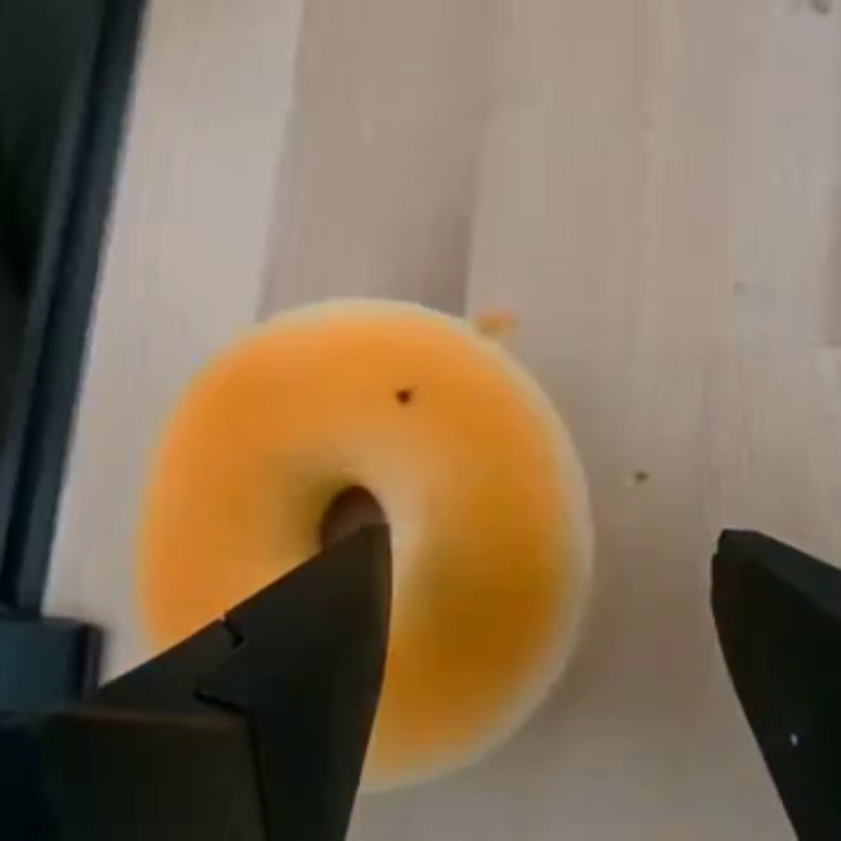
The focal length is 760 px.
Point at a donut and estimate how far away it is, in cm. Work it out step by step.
Position in the image: (365, 398)
Edges: (183, 398), (569, 658)
Span in pixels = √((569 − 183)² + (658 − 398)²) = 465 px
Real span ≈ 7.6 cm
Depth = focal length × real span ÷ span in pixels = 760 × 7.6 ÷ 465 = 12.4 cm
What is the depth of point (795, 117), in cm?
13.4
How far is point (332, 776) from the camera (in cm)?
7.9
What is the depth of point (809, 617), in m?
0.079
